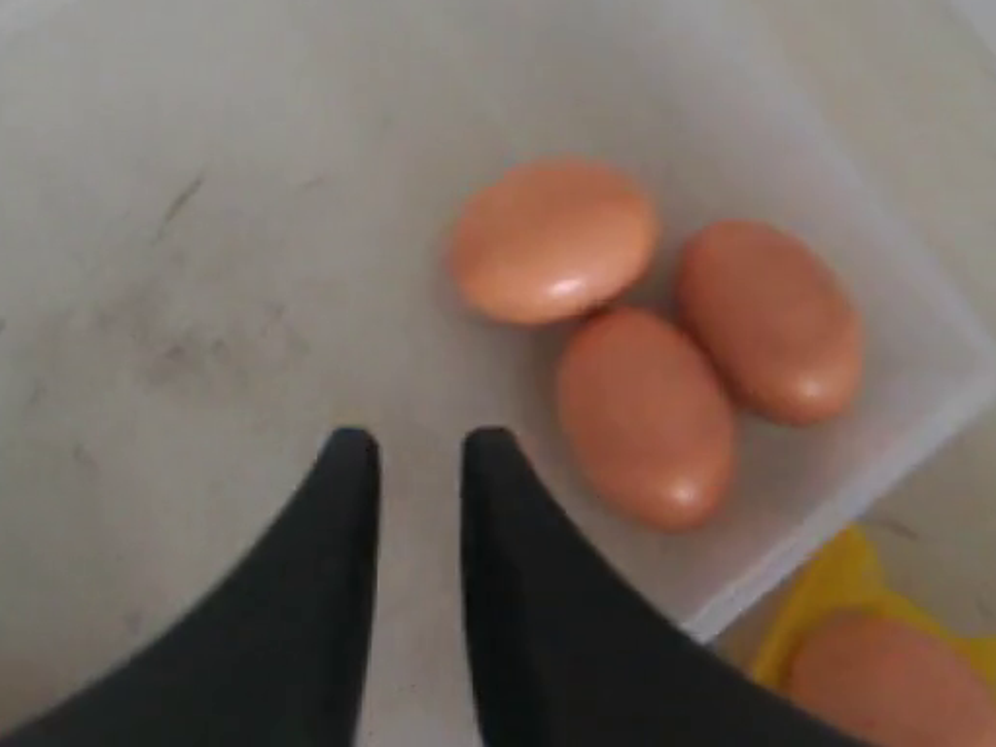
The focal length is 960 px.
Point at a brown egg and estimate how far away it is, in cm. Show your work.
Pixel: (646, 417)
Edges: (592, 319), (702, 523)
Apparent span = sqrt((702 - 592)**2 + (523 - 319)**2) = 232 px
Real span ~ 5.9 cm
Depth = focal length * real span / apparent span = 960 * 5.9 / 232 = 24.4 cm
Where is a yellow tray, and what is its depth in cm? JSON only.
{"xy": [841, 580], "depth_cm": 26.7}
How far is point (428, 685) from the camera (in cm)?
25.5
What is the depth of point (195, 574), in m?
0.253
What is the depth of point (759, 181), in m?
0.300
